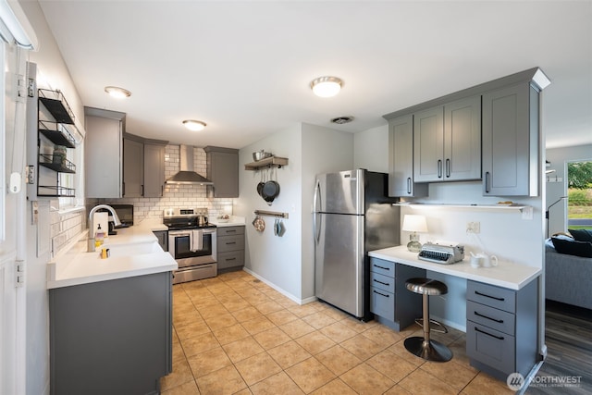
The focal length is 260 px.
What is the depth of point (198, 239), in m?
4.479
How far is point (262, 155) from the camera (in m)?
3.936
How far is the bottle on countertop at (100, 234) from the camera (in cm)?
255.9
